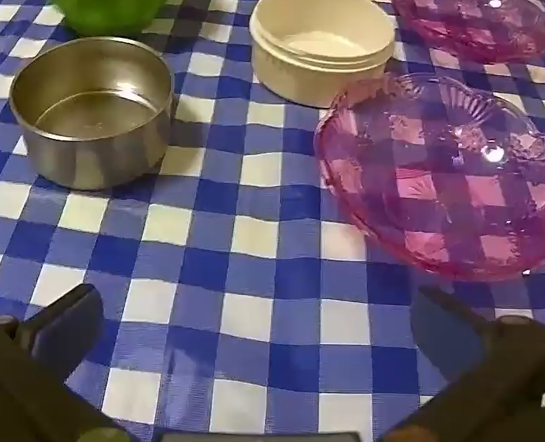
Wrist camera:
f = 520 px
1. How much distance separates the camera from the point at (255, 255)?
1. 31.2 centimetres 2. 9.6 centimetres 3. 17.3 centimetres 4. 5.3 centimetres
1. 31.2 centimetres
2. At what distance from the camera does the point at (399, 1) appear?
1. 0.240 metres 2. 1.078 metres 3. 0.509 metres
3. 0.509 metres
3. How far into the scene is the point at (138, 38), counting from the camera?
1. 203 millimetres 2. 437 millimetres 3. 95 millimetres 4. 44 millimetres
2. 437 millimetres
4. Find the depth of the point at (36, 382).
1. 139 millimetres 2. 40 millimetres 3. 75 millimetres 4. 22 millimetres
3. 75 millimetres
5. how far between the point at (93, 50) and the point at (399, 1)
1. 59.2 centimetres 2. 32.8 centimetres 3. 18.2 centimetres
2. 32.8 centimetres
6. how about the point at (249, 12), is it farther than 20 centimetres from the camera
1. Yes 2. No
1. Yes
